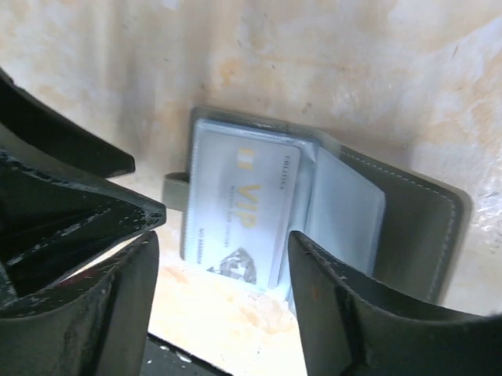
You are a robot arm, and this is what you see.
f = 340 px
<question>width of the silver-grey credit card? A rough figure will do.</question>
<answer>About 58 mm.</answer>
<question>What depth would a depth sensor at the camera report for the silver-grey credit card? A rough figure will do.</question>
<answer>Looks like 180 mm.</answer>
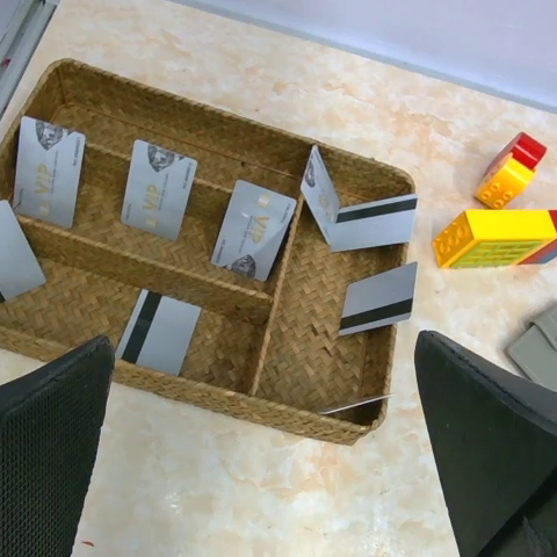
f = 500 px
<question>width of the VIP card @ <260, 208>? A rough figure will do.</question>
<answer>About 55 mm.</answer>
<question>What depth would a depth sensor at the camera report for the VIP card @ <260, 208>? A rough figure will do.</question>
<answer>Looks like 430 mm.</answer>
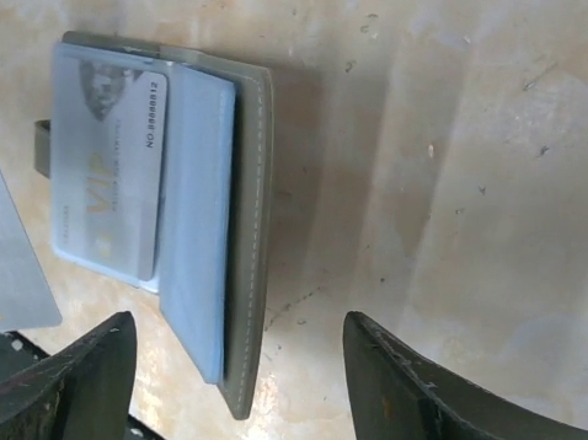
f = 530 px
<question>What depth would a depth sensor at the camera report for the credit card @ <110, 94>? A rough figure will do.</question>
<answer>Looks like 209 mm.</answer>
